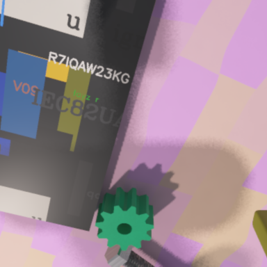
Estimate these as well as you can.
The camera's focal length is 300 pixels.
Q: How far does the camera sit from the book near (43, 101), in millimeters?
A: About 158 millimeters.
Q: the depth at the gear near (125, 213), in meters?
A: About 0.179 meters.
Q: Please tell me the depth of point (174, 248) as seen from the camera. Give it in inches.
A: About 8.5 inches.
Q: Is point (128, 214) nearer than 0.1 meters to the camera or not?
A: No.
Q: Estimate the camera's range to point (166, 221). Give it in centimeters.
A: About 20.5 centimeters.
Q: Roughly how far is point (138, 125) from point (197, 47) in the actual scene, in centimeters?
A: About 5.4 centimeters.
